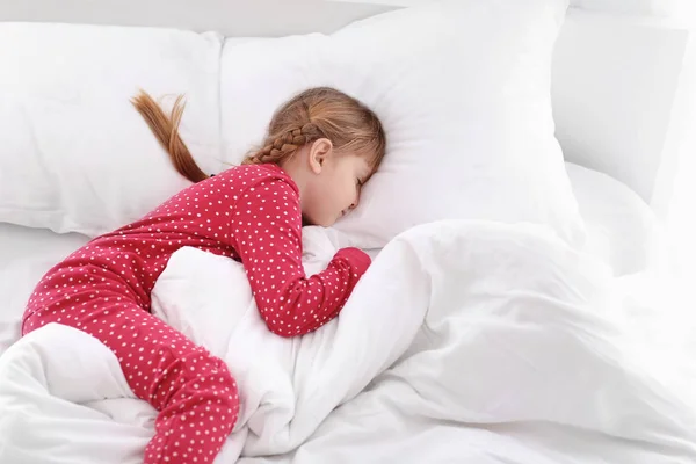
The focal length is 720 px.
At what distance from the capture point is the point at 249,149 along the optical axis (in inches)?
52.3

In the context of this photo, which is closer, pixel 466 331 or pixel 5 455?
pixel 5 455

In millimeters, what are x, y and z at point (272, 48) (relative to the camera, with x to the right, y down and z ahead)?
(-151, -364, 1423)

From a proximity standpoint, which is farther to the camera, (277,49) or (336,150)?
(277,49)

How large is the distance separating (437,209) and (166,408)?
1.84 feet

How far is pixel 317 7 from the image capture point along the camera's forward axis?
1.49m

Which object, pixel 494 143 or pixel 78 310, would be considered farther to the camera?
pixel 494 143

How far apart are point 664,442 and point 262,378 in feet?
1.60

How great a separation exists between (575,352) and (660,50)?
75 centimetres

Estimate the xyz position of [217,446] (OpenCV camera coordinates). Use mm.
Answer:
(-154, 252, 846)

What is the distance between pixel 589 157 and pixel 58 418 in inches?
44.7

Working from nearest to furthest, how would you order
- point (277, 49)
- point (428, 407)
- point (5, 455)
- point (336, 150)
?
1. point (5, 455)
2. point (428, 407)
3. point (336, 150)
4. point (277, 49)

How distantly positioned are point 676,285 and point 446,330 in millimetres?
465

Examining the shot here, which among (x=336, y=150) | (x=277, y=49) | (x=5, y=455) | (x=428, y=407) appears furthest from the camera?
(x=277, y=49)

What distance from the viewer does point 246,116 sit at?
135cm

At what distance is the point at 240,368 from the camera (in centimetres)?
93

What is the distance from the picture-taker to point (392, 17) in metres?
1.39

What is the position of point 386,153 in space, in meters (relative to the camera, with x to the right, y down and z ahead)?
(0.07, -0.14, 1.28)

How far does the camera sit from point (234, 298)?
1023 mm

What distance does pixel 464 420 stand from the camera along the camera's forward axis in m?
0.90

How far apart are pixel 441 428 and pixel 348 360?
0.47 ft

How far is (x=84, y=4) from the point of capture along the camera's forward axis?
1.50m

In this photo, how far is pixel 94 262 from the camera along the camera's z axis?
106cm
